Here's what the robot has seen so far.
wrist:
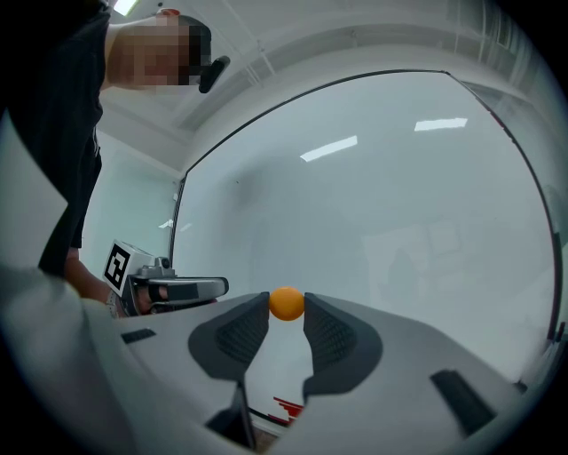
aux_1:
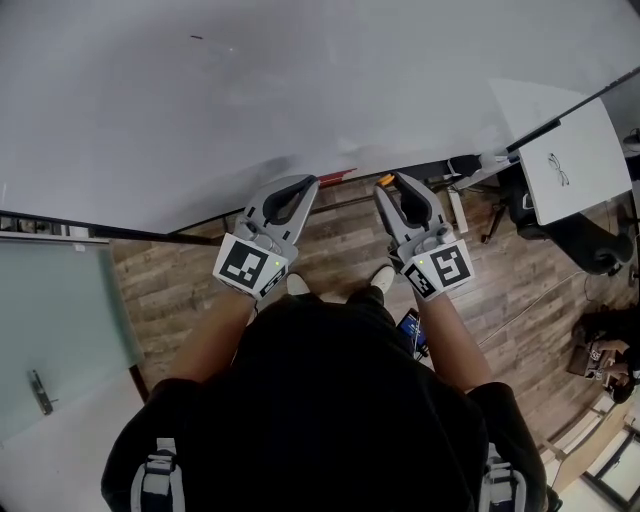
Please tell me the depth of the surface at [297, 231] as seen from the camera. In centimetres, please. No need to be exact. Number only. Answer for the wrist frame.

24

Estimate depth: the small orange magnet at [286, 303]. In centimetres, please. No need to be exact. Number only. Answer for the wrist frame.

10

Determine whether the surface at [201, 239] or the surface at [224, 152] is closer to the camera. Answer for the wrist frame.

surface at [201, 239]

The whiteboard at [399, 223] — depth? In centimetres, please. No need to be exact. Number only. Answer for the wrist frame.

16

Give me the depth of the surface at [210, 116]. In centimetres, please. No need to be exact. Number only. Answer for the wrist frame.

170

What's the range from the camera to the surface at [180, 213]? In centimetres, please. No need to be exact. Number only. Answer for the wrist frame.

50

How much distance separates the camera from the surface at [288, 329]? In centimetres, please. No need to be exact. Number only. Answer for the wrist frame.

20

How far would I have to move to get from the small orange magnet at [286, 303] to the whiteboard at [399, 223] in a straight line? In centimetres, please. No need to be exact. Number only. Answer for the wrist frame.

19

